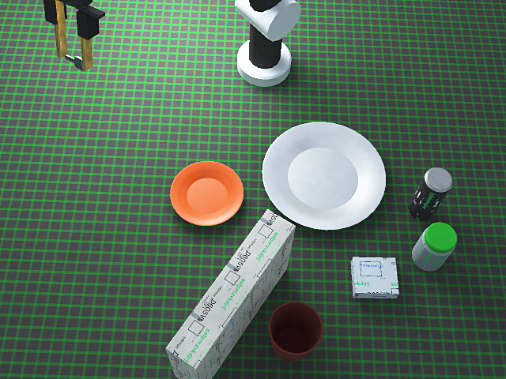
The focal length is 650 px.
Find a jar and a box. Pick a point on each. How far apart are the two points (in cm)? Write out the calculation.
Jar: at (434, 246), depth ≈ 117.4 cm
Box: at (375, 278), depth ≈ 122.1 cm
Difference across the image ≈ 11.7 cm
Depth difference = 122.1 - 117.4 = 4.7 cm
Straight-line distance = √(difference across the image² + depth difference²) = √(11.7² + 4.7²) = 12.6 cm
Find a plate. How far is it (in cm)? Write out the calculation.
Location: (323, 175)
Opposite edges: (262, 175), (385, 175)
Span in pixels = 385 - 262 = 123 px
Real span ≈ 25.2 cm
Depth = focal length · real span / span in pixels = 650 · 25.2 / 123 = 133.2 cm
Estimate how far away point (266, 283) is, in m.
1.121
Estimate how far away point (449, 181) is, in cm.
120.2
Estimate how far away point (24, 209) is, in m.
1.297
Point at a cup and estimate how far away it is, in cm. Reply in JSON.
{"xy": [295, 331], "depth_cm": 119.4}
